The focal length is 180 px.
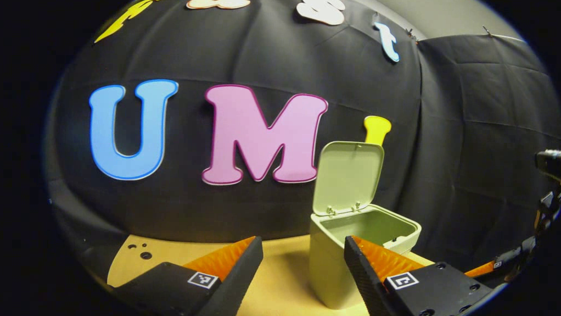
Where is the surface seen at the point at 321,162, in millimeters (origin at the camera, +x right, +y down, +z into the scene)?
(84, 12, 357)

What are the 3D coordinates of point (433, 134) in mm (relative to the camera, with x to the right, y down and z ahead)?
(802, -149, 666)

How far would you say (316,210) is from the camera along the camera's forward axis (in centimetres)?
38.0

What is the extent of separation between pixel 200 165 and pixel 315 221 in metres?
0.331

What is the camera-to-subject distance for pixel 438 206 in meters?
0.596

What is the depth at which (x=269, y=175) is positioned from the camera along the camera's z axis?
1.675ft

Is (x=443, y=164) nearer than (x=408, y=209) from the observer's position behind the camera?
Yes

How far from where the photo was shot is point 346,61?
1.716 ft

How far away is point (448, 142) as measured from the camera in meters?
0.587

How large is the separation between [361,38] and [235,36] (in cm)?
52.2

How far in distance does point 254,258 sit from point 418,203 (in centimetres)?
96.5

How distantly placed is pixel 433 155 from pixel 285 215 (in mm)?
818

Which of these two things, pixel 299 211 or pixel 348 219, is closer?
pixel 348 219

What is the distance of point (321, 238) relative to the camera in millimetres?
310

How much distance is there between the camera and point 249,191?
1.666 feet

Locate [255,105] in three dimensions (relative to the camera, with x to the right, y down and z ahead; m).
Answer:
(-0.070, -0.160, 0.450)

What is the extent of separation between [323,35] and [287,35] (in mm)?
144

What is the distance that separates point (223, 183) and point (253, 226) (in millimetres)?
210

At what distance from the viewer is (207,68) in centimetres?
39.1

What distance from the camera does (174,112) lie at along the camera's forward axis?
1.274 feet

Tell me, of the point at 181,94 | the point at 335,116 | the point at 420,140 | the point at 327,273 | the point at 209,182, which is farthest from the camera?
the point at 420,140

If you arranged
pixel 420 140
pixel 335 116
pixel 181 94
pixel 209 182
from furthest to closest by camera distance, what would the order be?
pixel 420 140 → pixel 335 116 → pixel 209 182 → pixel 181 94

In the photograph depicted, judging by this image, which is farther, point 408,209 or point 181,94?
point 408,209
